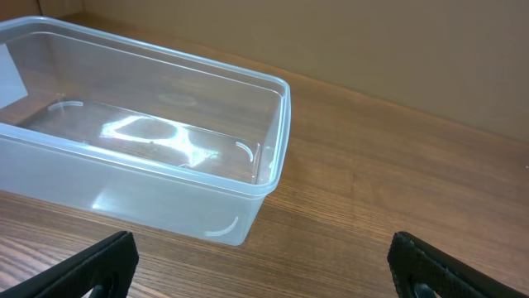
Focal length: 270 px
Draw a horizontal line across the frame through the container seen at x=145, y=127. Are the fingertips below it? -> Yes.
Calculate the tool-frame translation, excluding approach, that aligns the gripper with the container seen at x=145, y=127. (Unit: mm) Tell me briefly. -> Go 157 mm left and 56 mm down.
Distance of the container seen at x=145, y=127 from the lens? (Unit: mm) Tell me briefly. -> The container seen at x=145, y=127 sits about 352 mm away.
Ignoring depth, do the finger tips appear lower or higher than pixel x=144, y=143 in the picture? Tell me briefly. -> The finger tips are lower in the picture.
